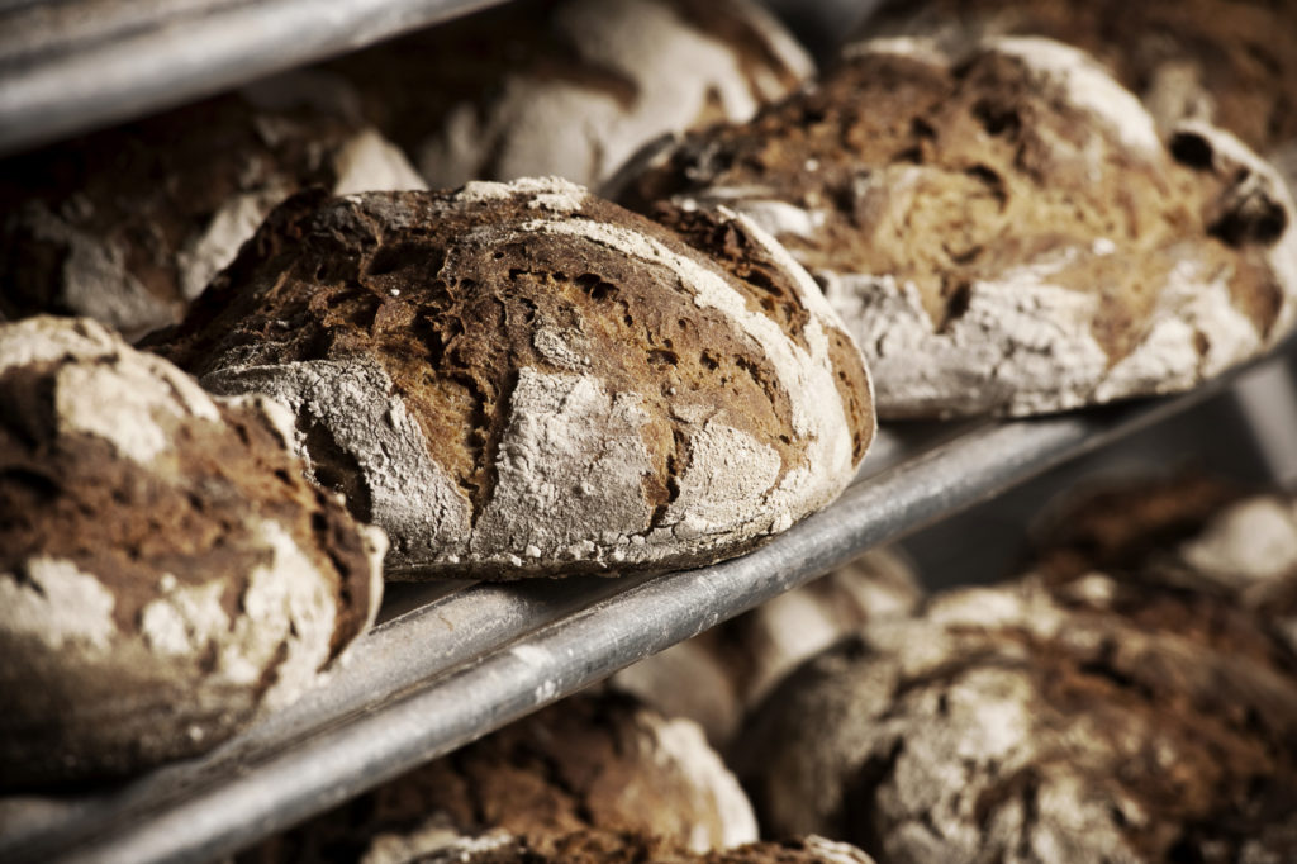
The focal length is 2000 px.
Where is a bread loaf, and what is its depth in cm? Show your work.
Location: (541, 378)
Edges: (157, 341), (868, 430)
Span in the image = √((868 - 157)² + (430 - 341)²) = 717 px
True span ≈ 24.0 cm
Depth = focal length · true span / span in the image = 2000 · 24.0 / 717 = 66.9 cm
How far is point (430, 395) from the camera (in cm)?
65.7
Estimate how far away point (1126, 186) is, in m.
0.834
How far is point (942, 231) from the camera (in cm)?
80.9
